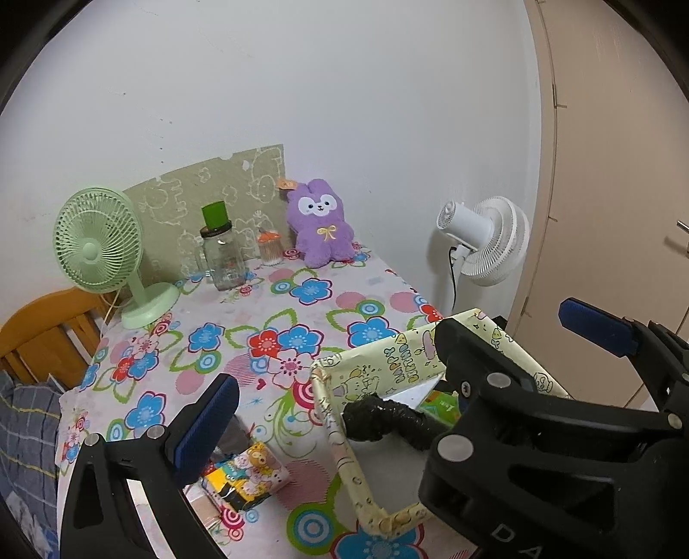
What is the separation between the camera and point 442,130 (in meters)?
0.659

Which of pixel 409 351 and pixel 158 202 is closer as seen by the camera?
pixel 409 351

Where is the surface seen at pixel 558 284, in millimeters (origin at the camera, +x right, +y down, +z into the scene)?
(938, -71, 903)

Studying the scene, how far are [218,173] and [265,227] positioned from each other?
0.622ft

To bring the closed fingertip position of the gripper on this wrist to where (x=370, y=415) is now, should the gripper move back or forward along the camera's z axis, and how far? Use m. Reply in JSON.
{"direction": "forward", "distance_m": 0.098}

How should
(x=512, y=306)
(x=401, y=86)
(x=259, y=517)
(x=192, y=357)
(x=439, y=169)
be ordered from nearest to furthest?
(x=259, y=517)
(x=192, y=357)
(x=401, y=86)
(x=439, y=169)
(x=512, y=306)

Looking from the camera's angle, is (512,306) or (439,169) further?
(512,306)

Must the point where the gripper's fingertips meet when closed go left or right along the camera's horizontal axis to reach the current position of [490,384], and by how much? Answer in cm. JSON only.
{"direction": "right", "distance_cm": 3.9}

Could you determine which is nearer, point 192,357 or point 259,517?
point 259,517

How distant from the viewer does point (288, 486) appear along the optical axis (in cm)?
21.5

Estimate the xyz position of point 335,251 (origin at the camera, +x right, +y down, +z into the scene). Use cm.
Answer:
(-2.6, -10.9, 58.5)

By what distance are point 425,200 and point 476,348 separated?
0.792 meters

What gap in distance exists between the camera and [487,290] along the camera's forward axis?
1152 millimetres

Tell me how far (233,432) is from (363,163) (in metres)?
0.671

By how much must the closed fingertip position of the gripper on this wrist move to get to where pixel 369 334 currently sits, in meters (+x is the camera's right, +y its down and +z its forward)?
(0.034, 0.016, 0.266)

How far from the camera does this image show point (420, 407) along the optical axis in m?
0.250

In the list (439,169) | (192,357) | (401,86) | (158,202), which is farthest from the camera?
(439,169)

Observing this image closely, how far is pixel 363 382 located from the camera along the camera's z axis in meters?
0.255

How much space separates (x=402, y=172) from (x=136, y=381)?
0.813 m

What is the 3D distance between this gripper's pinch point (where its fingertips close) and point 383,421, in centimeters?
13.1

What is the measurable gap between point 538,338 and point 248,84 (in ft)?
5.068

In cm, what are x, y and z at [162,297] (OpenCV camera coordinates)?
(-42.5, -0.7, 50.5)

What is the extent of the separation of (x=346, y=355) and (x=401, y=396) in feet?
0.330

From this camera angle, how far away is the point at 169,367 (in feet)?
1.167

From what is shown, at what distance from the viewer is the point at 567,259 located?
32.41 inches

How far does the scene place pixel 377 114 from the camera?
1.901 feet

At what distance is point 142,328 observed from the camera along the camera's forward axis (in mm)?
444
